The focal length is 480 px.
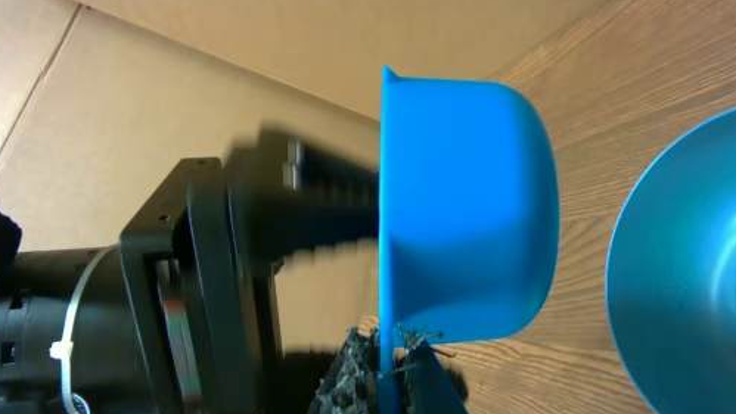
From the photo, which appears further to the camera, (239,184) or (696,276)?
(696,276)

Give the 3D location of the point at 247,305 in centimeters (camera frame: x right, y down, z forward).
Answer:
(-3.3, 2.7, 13.4)

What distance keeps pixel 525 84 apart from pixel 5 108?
74.5 centimetres

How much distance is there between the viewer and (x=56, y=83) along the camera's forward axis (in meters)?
0.752

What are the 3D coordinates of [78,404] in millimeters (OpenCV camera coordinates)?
(-82, 56, 143)

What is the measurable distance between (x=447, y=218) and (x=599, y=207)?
397mm

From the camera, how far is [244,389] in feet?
0.451

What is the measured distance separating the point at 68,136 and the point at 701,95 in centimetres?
82.3

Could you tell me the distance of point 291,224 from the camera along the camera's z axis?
0.412 feet

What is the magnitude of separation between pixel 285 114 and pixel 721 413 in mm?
768

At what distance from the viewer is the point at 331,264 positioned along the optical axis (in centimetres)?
94.6

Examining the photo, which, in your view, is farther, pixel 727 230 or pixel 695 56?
pixel 695 56

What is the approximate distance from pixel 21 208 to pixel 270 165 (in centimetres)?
76.0

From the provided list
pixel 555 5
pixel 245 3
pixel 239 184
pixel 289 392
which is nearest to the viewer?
pixel 239 184

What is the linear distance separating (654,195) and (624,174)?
0.159m

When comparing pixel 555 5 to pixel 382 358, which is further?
pixel 555 5

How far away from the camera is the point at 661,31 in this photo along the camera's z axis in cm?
41.7

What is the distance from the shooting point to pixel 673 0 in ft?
1.350

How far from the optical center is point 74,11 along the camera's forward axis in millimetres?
773

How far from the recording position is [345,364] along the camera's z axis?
0.255 ft

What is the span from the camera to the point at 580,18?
538 mm

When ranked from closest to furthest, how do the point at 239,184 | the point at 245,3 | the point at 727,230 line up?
1. the point at 239,184
2. the point at 727,230
3. the point at 245,3

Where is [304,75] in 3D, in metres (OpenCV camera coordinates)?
(-0.110, -0.231, 0.840)
